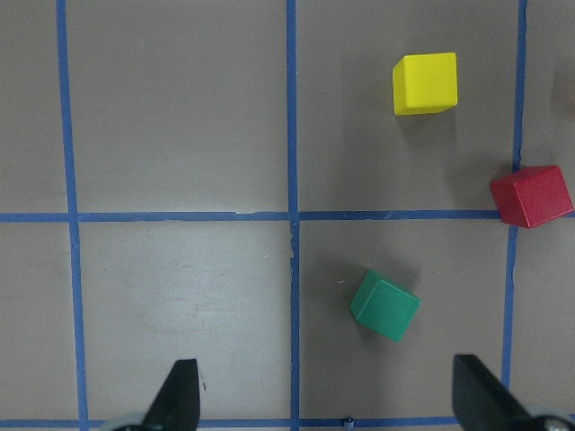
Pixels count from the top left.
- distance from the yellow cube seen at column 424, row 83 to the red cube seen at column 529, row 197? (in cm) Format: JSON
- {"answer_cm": 15.0}
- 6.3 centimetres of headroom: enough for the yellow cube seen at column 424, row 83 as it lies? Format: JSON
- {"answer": true}
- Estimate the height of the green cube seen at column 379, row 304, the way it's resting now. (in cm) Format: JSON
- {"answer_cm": 5.1}
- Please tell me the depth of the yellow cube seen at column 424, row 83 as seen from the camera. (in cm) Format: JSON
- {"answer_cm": 39.3}
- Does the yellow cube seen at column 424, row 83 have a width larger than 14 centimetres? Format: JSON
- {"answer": false}
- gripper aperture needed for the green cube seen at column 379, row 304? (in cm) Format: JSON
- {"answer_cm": 6.3}
